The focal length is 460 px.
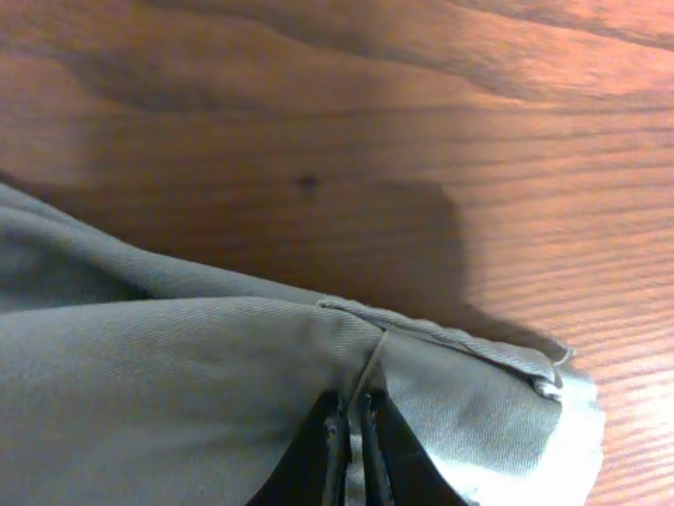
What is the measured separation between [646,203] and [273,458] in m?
0.132

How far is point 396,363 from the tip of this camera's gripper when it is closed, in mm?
18

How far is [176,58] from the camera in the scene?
0.101m

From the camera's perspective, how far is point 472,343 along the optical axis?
113 mm

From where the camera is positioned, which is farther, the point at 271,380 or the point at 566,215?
the point at 566,215

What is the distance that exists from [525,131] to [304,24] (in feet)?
0.214

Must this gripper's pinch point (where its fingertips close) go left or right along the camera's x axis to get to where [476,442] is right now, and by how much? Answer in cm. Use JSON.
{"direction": "right", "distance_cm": 3.3}

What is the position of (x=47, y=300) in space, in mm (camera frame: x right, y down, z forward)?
(-64, 10, 102)

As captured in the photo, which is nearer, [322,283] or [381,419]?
[381,419]

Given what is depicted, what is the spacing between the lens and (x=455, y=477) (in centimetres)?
11.5

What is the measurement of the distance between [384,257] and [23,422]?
8.7 cm

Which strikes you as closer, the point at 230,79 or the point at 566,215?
the point at 230,79

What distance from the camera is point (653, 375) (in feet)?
0.485

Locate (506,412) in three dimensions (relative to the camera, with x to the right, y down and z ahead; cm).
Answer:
(4.4, 4.1, 11.6)

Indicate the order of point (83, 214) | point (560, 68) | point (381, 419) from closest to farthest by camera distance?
point (381, 419) < point (83, 214) < point (560, 68)

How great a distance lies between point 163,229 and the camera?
4.15 inches

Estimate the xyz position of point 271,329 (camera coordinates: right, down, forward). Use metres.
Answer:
(-0.014, 0.016, 0.098)

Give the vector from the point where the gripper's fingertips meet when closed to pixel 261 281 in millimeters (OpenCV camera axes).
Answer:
(-20, -27, 7)

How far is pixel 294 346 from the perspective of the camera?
3.94 inches

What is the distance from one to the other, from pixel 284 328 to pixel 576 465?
3.91 inches

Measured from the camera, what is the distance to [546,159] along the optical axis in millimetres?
126

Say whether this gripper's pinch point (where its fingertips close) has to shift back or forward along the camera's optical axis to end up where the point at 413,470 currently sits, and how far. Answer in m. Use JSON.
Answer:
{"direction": "back", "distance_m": 0.034}

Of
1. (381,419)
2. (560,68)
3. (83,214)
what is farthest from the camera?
(560,68)

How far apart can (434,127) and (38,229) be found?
0.305 feet

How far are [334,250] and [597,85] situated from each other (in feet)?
0.294

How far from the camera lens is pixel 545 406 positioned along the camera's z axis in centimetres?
12.0

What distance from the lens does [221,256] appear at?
10.7cm
